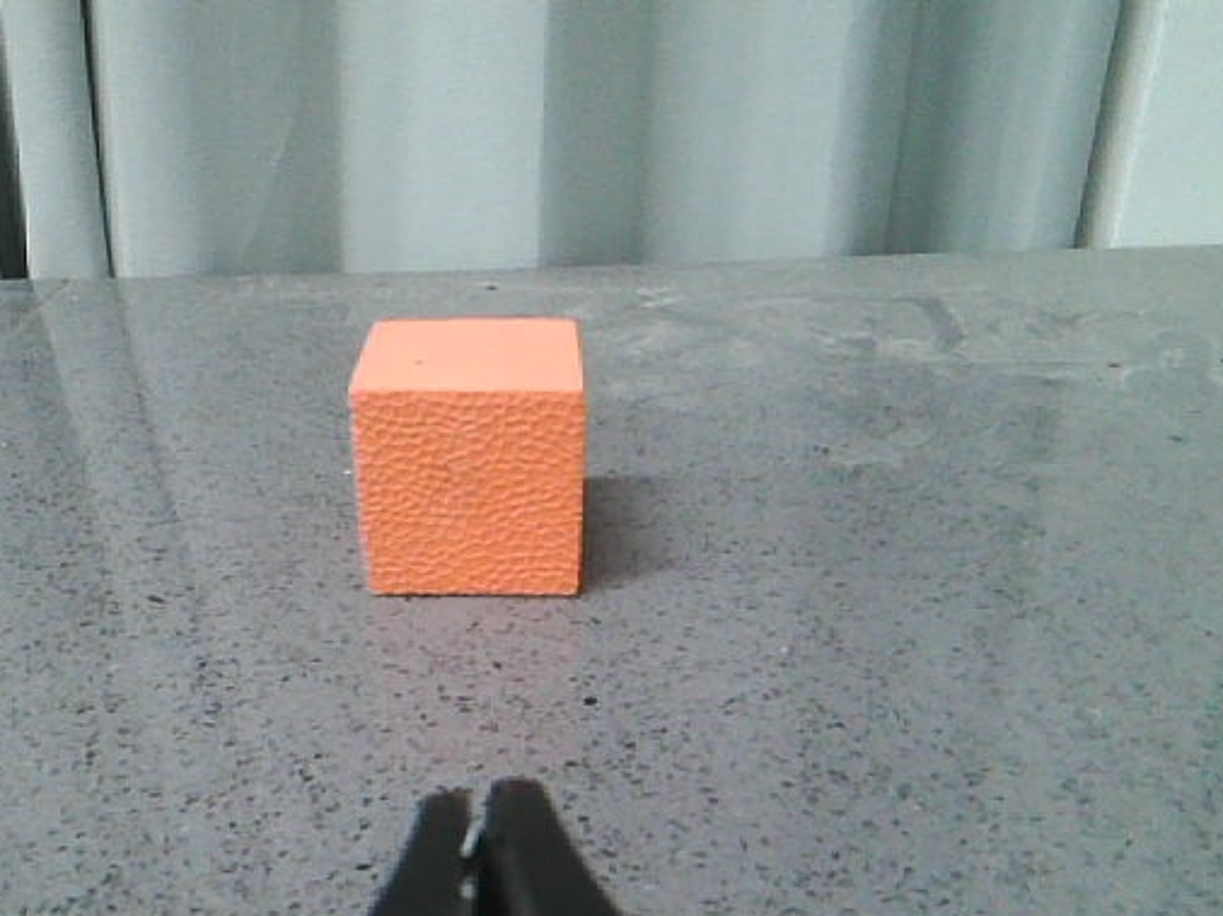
To grasp the orange cube, what opening width is needed?
Answer:
5.8 centimeters wide.
